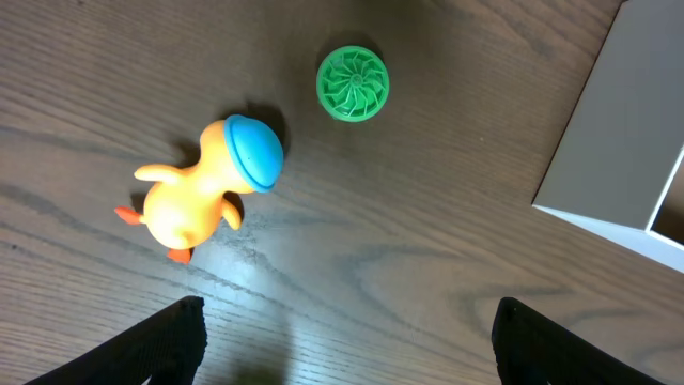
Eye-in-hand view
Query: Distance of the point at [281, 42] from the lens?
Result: 25 cm
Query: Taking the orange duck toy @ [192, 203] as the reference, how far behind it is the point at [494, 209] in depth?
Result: 7 cm
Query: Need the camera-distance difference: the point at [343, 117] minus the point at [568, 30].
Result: -4 cm
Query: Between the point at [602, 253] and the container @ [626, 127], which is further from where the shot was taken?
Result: the point at [602, 253]
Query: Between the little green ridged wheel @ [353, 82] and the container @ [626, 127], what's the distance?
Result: 18 cm
